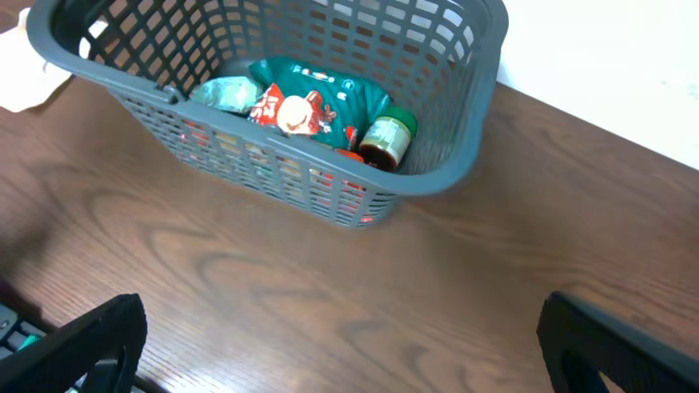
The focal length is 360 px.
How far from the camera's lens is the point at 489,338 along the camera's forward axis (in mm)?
518

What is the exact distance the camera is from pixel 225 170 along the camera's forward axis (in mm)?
512

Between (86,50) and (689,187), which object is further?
(689,187)

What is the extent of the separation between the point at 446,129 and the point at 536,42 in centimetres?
37.9

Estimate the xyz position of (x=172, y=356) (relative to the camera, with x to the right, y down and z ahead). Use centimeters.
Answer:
(-23.8, 22.0, 47.9)

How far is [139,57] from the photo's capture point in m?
0.452

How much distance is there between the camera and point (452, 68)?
469mm

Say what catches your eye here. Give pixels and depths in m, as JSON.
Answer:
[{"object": "white wall", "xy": [612, 66], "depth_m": 0.600}]

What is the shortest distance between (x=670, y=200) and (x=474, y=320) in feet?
1.477

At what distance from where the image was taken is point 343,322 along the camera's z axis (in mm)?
513

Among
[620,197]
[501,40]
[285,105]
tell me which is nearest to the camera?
[501,40]

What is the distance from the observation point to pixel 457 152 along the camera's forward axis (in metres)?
0.314

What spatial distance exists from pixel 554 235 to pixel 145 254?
65.7cm

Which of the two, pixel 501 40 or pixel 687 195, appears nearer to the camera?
pixel 501 40

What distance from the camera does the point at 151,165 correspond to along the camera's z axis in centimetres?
59.2

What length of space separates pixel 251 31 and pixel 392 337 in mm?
527

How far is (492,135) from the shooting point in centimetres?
66.9

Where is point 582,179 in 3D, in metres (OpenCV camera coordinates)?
(0.433, -0.028, 0.644)
